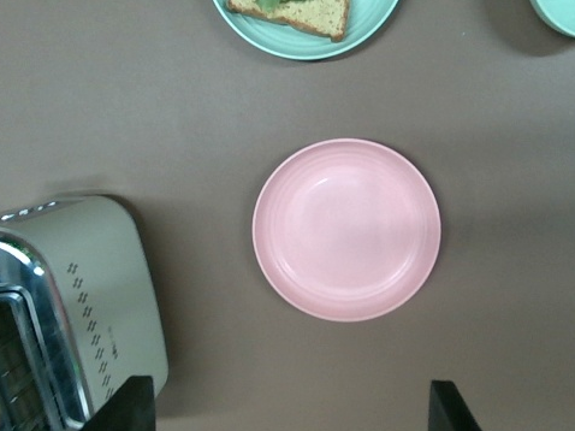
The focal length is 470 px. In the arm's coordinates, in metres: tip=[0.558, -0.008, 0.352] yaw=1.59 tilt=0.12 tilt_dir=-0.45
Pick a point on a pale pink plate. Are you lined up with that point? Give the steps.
Pale pink plate: pixel (348, 230)
Spot straight below the gripper: (330, 222)
Error right in the image ≈ 0.019 m
Error up in the image ≈ -0.009 m
Image right, in the arm's axes = (cos(yaw), sin(yaw)) = (cos(1.59), sin(1.59)) = (-0.019, 1.000)
Image up, in the arm's axes = (-sin(yaw), cos(yaw)) = (-1.000, -0.019)
Move = error right * image right + error up * image up = 0.019 * (-0.019, 1.000) + (-0.009) * (-1.000, -0.019) = (0.009, 0.019) m
New position = tip + move = (0.558, -0.008) + (0.009, 0.019) = (0.567, 0.011) m
Distance to move = sqrt(0.009^2 + 0.019^2) = 0.021 m
Lined up (within 0.02 m)? 0.021 >= 0.02, so no
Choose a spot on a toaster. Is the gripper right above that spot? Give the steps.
Toaster: pixel (41, 319)
Spot straight below the gripper: (330, 222)
Error right in the image ≈ -0.222 m
Error up in the image ≈ -0.043 m
Image right, in the arm's axes = (cos(yaw), sin(yaw)) = (cos(1.59), sin(1.59)) = (-0.019, 1.000)
Image up, in the arm's axes = (-sin(yaw), cos(yaw)) = (-1.000, -0.019)
Move = error right * image right + error up * image up = -0.222 * (-0.019, 1.000) + (-0.043) * (-1.000, -0.019) = (0.047, -0.221) m
New position = tip + move = (0.558, -0.008) + (0.047, -0.221) = (0.605, -0.229) m
Distance to move = sqrt(0.047^2 + (-0.221)^2) = 0.226 m
Lined up (within 0.02 m)? 0.226 >= 0.02, so no
